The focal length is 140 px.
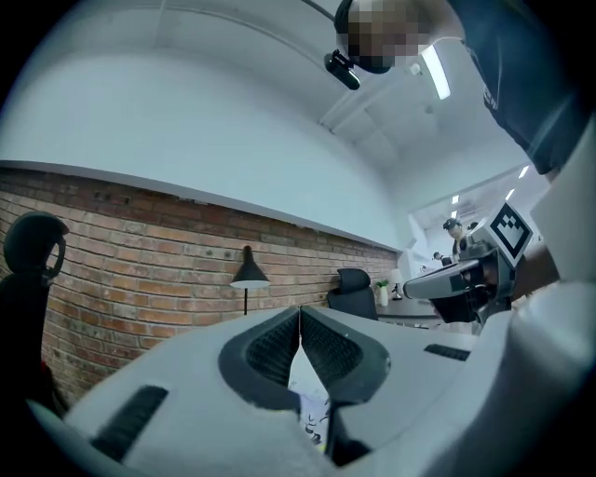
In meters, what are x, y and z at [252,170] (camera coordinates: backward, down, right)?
(-0.689, -0.358, -0.242)

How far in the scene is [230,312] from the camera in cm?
56.2

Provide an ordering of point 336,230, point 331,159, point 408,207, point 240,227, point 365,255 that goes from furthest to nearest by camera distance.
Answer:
point 408,207 > point 365,255 > point 331,159 > point 336,230 > point 240,227

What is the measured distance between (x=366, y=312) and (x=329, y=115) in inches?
84.56

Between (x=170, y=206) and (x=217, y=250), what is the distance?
0.313m

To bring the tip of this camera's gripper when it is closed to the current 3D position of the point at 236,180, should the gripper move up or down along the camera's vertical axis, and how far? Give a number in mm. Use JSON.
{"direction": "up", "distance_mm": 326}

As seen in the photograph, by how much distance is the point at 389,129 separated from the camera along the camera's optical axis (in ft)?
6.061

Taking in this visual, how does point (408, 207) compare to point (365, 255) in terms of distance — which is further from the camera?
point (408, 207)

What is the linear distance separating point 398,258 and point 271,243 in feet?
7.424

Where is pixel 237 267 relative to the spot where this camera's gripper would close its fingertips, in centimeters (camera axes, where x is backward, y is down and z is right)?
(-53.5, 9.7, -30.6)

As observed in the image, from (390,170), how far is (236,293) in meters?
3.490

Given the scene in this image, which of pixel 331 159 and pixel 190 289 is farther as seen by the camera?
pixel 331 159

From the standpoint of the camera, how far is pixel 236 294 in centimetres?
60.3

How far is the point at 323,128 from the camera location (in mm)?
1502

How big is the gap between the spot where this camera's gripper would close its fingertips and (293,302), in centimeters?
74.1

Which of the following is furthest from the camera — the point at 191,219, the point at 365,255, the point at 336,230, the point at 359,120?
the point at 359,120

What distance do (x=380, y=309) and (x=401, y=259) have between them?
4.623 ft

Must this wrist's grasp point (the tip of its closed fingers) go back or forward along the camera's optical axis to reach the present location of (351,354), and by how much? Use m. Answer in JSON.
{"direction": "back", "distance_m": 0.059}

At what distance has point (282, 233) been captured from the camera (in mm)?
866

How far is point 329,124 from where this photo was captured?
1.583 m

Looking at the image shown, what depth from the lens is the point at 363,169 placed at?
187.0 centimetres

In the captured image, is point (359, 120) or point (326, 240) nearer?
point (326, 240)

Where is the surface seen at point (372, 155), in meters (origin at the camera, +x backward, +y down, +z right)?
(-2.295, -1.576, 1.417)

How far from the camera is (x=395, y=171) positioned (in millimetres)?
2497

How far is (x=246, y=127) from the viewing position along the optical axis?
2.447 feet

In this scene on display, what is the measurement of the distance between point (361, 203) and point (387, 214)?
89.4 centimetres

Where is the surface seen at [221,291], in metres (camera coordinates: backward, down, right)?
(-0.568, 0.246, -0.349)
